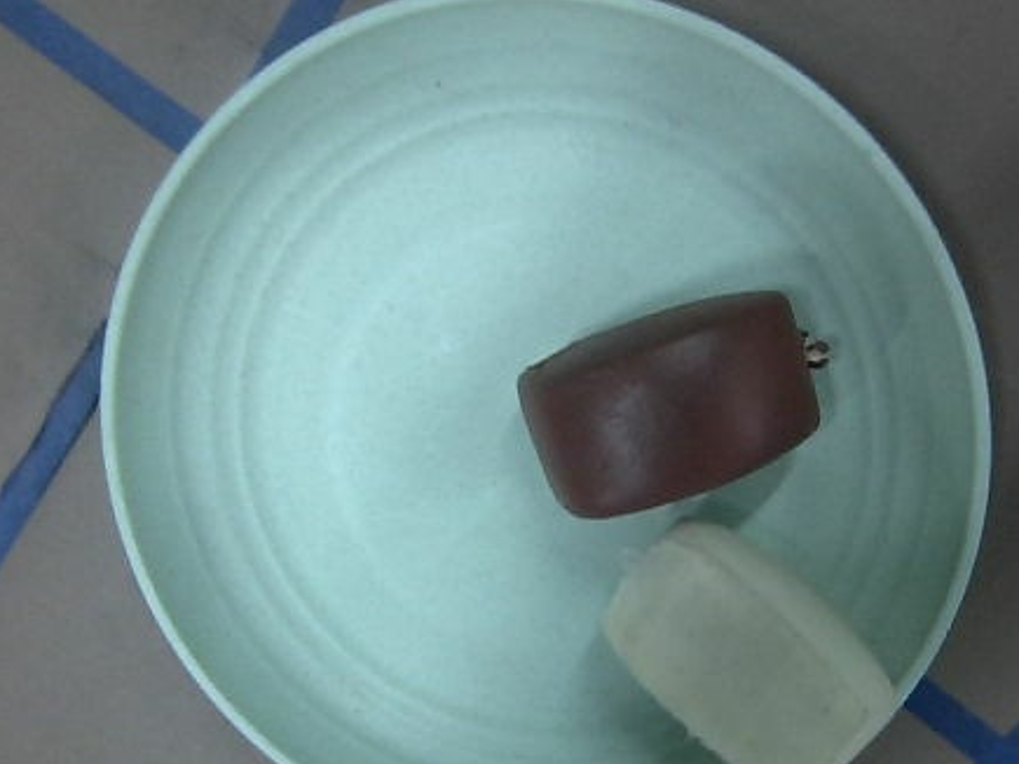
Out of the dark reddish-brown rounded bun at <671, 404> and the pale green round plate at <298, 533>, the one further from the camera is the pale green round plate.
A grasp on the dark reddish-brown rounded bun at <671, 404> requires a jaw opening of about 3.9 centimetres.
At full length, the dark reddish-brown rounded bun at <671, 404> measures close to 6.7 centimetres.
A straight line from the dark reddish-brown rounded bun at <671, 404> to the pale green round plate at <298, 533> would be 10.8 centimetres long.
